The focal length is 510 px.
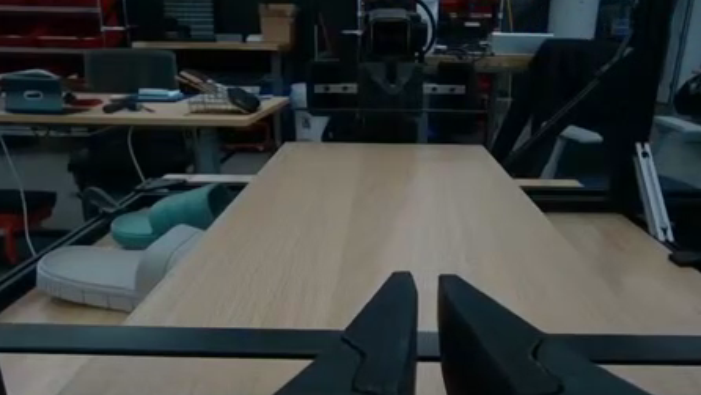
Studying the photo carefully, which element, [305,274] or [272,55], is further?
[272,55]

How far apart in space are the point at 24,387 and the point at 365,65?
1.379ft

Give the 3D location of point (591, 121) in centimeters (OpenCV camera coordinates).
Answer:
(35.6, -11.1, 73.0)

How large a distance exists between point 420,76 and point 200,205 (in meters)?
0.294

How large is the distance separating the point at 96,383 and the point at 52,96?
7.498 feet

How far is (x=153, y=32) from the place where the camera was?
4876 millimetres

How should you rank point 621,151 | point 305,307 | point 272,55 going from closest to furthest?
point 305,307
point 621,151
point 272,55

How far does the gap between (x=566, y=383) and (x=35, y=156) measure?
4190mm

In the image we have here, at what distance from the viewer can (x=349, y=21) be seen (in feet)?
15.330

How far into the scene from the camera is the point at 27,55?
14.269 ft

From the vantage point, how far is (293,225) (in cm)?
29.2

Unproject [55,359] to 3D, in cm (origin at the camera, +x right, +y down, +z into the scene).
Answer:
(-23.6, 13.0, 41.6)

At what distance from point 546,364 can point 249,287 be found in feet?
0.566

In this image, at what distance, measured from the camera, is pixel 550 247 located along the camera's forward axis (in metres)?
0.255

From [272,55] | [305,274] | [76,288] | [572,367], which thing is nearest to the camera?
[572,367]

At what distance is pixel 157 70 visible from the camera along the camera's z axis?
2.771 m

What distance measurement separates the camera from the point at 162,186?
0.812 metres

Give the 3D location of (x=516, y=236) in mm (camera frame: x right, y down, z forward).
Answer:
(90, 21, 270)

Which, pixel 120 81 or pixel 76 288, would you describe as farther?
pixel 120 81

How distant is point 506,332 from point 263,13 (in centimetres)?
491.1

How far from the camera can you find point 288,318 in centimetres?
19.7

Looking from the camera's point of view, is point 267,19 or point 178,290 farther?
point 267,19

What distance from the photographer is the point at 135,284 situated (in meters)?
0.472
